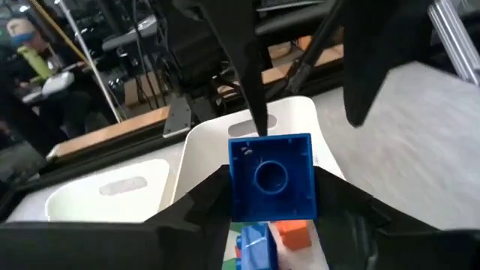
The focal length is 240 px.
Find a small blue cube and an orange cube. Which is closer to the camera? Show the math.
Small blue cube: pixel (272, 175), depth ≈ 9.9 cm
Orange cube: pixel (292, 229), depth ≈ 19.4 cm
Compare the depths: 9.9 < 19.4
Closer to the camera: small blue cube
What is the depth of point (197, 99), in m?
0.389
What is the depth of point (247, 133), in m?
0.290
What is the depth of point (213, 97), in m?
0.401
